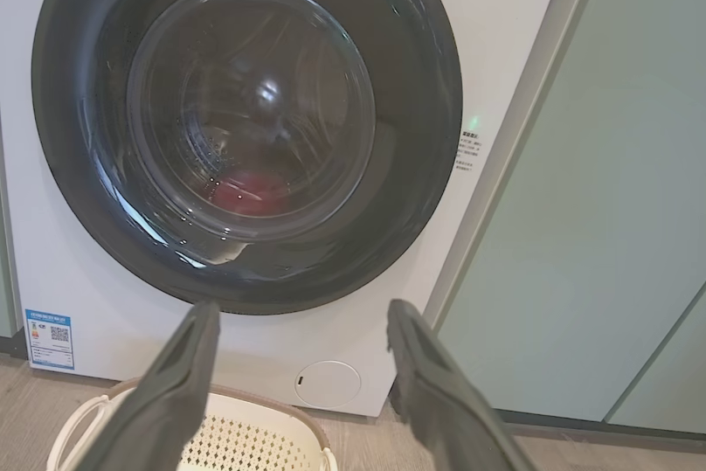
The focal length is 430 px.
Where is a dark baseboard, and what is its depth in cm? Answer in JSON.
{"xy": [9, 346], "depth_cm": 69.5}
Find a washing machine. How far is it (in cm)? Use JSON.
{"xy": [253, 103], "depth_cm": 53.0}
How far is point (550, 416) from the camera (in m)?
0.817
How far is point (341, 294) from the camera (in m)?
0.594
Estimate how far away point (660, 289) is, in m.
0.675
